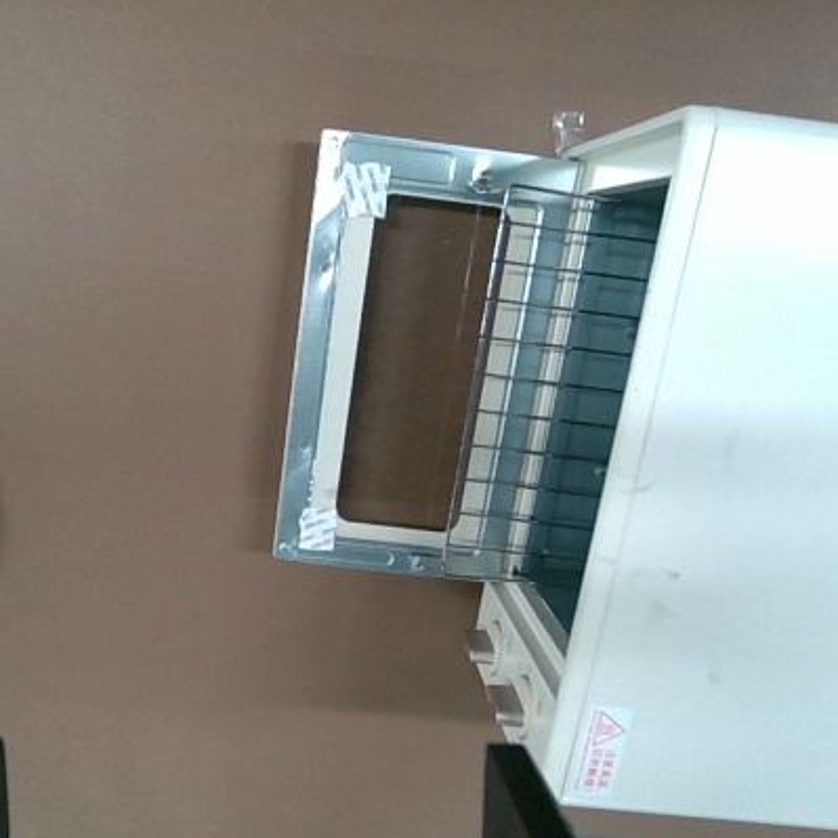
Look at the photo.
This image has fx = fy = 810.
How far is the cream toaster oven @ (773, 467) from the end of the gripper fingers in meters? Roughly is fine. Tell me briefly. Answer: About 0.33 m straight-line.
